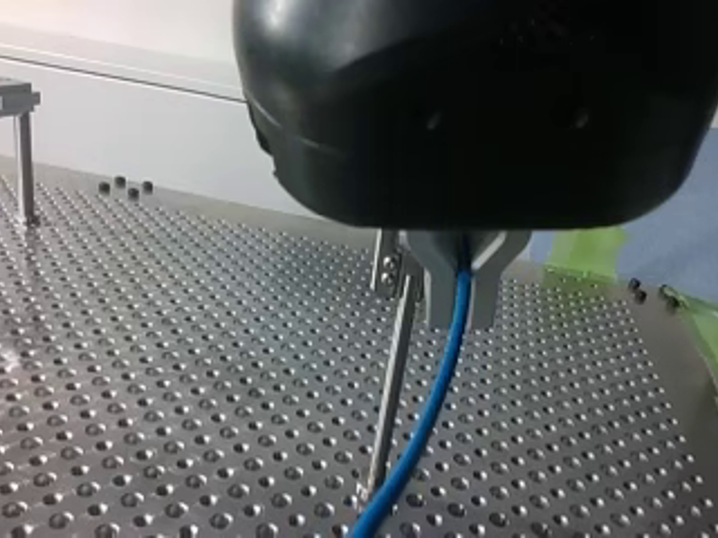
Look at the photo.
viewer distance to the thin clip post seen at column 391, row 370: 296 millimeters
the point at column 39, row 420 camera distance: 344 millimeters
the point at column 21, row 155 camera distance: 567 millimeters
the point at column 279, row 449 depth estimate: 345 millimeters
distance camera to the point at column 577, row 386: 447 millimeters
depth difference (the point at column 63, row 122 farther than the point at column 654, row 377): 762 millimeters
